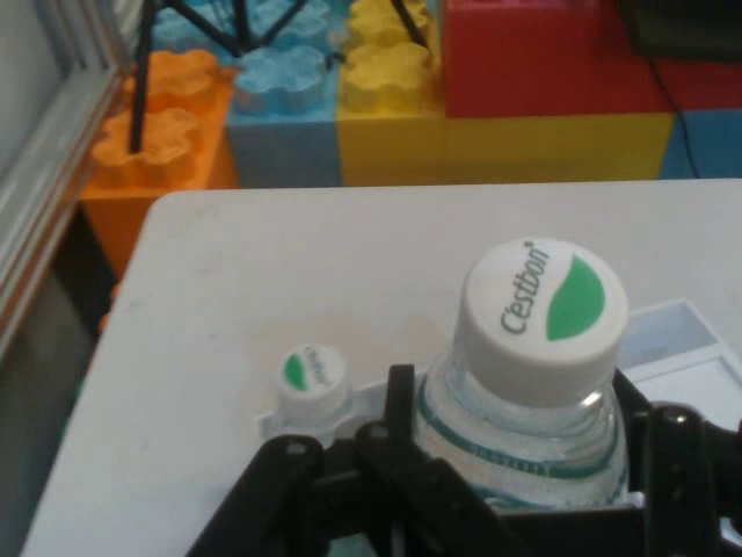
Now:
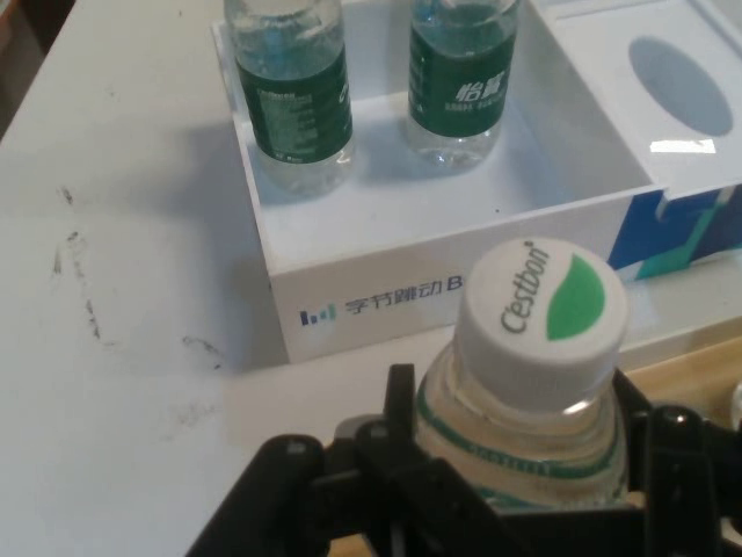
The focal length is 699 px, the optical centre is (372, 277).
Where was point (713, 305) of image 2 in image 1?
out of view
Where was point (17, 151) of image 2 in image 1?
[51, 529]
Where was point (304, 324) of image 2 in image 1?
out of view
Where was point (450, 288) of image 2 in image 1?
out of view
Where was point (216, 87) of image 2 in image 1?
[248, 432]
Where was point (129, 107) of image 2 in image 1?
[162, 464]
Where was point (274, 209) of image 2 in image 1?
out of view
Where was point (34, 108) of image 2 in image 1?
[66, 470]
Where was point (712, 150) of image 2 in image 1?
out of view
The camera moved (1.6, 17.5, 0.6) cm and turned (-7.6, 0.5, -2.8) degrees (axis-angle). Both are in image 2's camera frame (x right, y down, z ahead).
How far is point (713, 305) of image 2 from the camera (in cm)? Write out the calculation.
Same point in image 1: out of view, so can't triangulate
Estimated depth: about 38.7 cm
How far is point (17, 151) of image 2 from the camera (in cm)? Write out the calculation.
Same point in image 1: (51, 529)
Lens distortion: small
Without the rotation = (51, 529) rotated by (7.6, -0.5, 2.8) degrees = (46, 414)
Shift in y = 414 - 151 = 263 px
Pixels from centre = 414 - 277 = 137 px
Depth = (focal length * move down - pixels from centre * move ahead) / shift = (699 * 17.5 - 137 * 0.6) / 263 = (12232.5 - 82.2) / 263 = 12150.3 / 263 = 46.2 cm
